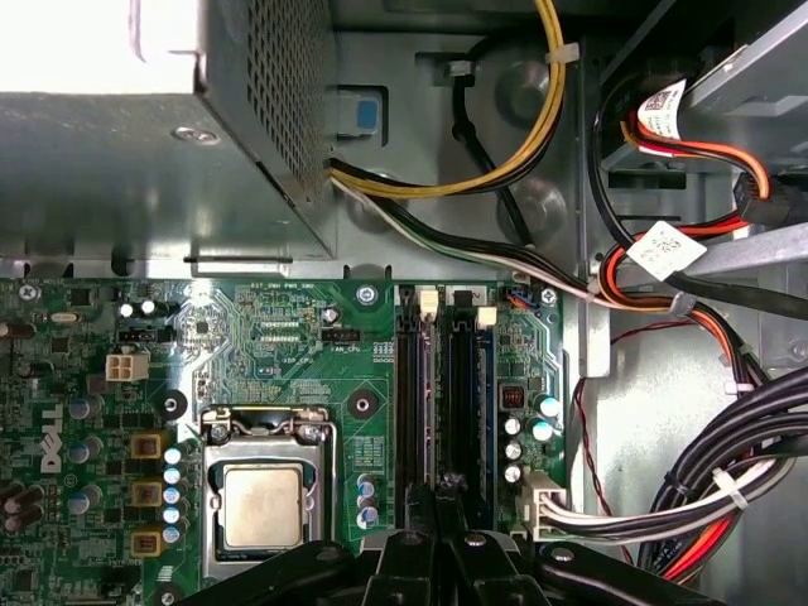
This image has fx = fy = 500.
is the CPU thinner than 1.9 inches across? yes
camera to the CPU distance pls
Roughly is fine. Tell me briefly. The depth at the CPU is 7 inches.
